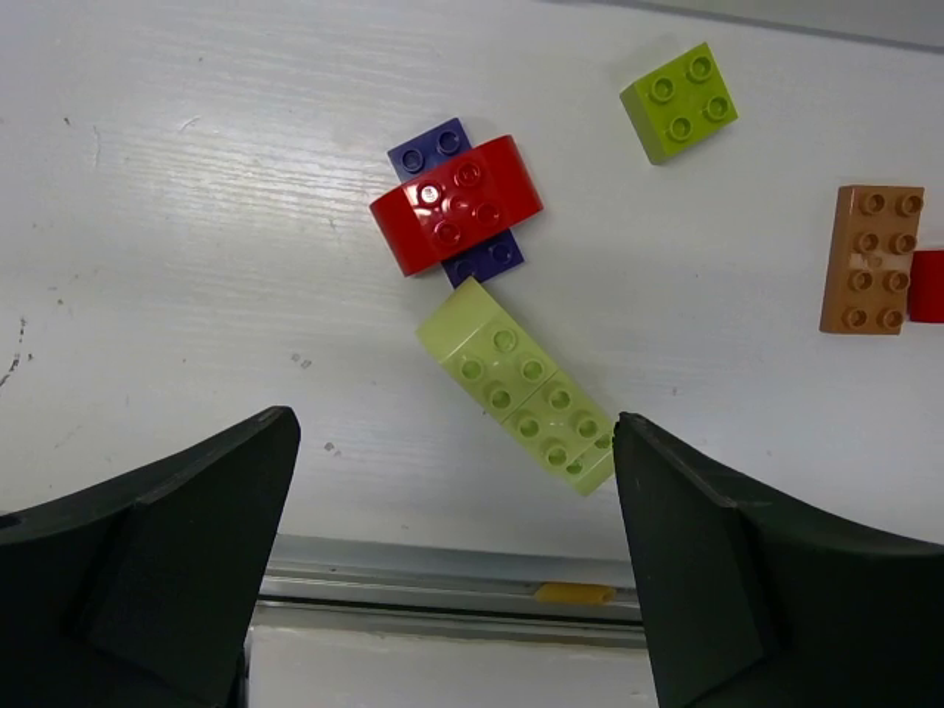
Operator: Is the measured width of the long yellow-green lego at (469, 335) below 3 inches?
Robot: Yes
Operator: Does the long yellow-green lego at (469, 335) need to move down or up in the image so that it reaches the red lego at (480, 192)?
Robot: Up
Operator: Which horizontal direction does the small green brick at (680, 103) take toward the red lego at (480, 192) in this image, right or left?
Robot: Left
